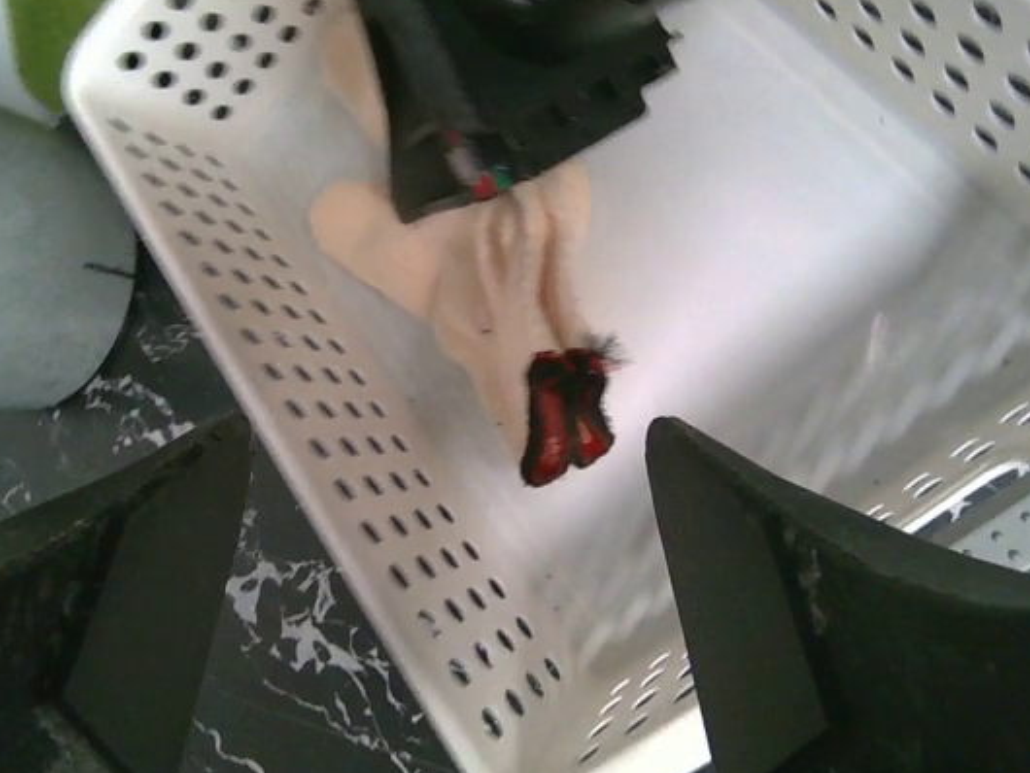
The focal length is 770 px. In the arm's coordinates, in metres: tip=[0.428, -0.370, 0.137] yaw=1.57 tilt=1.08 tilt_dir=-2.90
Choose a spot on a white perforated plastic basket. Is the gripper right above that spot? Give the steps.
White perforated plastic basket: pixel (809, 278)
Where the gripper would land: (597, 446)
Gap right in the picture ≈ 0.070 m
Gap up in the picture ≈ 0.052 m
Picture right, in the arm's axes = (cos(yaw), sin(yaw)) = (cos(1.57), sin(1.57)) = (0.001, 1.000)
Picture up, in the arm's axes = (-sin(yaw), cos(yaw)) = (-1.000, 0.001)
Move = gap right × picture right + gap up × picture up = 0.070 × (0.001, 1.000) + 0.052 × (-1.000, 0.001) = (-0.052, 0.070) m
Target = tip + move = (0.428, -0.370) + (-0.052, 0.070) = (0.376, -0.300) m
Distance to move = √((-0.052)² + 0.070²) = 0.087 m
Lined up (within 0.02 m)? 0.087 ≥ 0.02, so no
